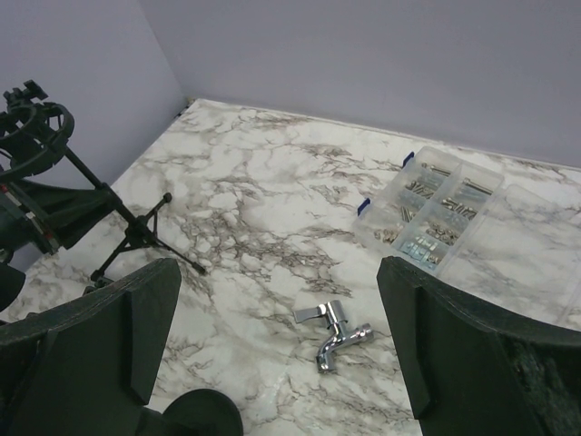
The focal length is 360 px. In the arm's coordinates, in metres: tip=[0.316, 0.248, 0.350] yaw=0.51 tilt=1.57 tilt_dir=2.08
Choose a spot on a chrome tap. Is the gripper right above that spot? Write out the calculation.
Chrome tap: pixel (329, 311)
Where the gripper would land: (344, 422)
Offset right in the picture ~ -0.004 m
Offset up in the picture ~ 0.122 m
Picture right, in the arm's axes = (cos(yaw), sin(yaw)) = (cos(0.51), sin(0.51)) = (0.873, 0.488)
Picture up, in the arm's axes = (-sin(yaw), cos(yaw)) = (-0.488, 0.873)
Move = offset right * picture right + offset up * picture up = -0.004 * (0.873, 0.488) + 0.122 * (-0.488, 0.873) = (-0.063, 0.105) m
Goal = tip + move = (0.316, 0.248) + (-0.063, 0.105) = (0.253, 0.353) m
Distance to move = sqrt((-0.063)**2 + 0.105**2) = 0.122 m
Lined up (within 0.02 m)? 0.122 >= 0.02, so no
